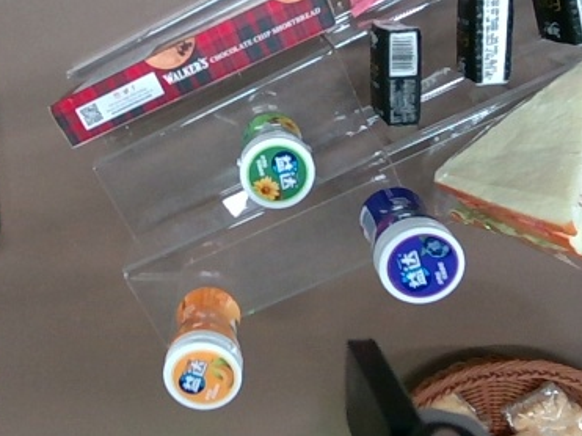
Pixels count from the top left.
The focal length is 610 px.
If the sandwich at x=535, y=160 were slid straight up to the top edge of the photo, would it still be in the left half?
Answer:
No.
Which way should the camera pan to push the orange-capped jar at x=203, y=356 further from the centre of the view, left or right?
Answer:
Right.
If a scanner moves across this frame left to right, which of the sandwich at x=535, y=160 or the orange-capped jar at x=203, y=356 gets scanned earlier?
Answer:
The orange-capped jar.
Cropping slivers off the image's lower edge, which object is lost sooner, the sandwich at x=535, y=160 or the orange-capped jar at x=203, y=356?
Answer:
The orange-capped jar.
